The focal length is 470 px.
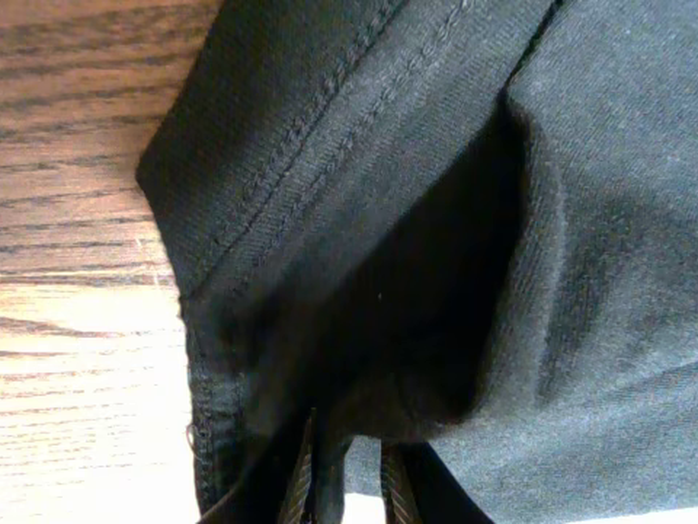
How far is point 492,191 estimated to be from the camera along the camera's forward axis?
8.7cm

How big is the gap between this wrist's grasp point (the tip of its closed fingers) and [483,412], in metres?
0.030

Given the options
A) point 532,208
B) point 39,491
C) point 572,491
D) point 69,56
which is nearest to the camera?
point 69,56

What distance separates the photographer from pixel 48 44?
2.59 inches

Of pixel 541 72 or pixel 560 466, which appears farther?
pixel 560 466

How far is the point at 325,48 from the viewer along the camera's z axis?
7.0 centimetres

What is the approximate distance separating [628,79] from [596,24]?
0.040 ft

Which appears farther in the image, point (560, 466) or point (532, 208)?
point (560, 466)

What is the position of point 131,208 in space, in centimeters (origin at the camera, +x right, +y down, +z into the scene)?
(-3.7, -0.9, 8.1)

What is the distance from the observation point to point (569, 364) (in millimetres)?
105

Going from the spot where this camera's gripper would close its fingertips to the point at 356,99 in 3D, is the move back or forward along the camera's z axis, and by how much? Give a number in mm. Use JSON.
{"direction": "back", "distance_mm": 22}

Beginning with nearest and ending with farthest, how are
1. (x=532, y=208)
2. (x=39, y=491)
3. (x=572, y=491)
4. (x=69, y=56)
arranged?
1. (x=69, y=56)
2. (x=532, y=208)
3. (x=39, y=491)
4. (x=572, y=491)

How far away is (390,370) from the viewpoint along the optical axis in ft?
0.321

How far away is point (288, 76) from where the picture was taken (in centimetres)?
7.1

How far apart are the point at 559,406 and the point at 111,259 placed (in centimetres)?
10.4

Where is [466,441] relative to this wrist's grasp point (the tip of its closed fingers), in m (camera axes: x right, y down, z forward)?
(0.029, 0.011, 0.022)

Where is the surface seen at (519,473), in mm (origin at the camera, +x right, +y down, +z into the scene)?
(49, 60, 133)

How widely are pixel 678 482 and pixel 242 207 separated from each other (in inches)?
6.22

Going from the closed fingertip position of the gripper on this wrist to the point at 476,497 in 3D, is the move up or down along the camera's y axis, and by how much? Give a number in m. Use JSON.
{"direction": "down", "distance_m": 0.034}

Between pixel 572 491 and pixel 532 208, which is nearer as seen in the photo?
pixel 532 208

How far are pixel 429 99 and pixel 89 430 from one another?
0.103m

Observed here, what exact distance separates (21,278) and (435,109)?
79 millimetres

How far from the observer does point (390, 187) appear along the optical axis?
0.085m

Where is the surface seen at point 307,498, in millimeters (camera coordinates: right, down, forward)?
(-7, 38, 76)

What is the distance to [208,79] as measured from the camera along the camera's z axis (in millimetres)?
71

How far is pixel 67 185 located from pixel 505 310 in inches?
3.27

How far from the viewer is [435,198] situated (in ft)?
0.286
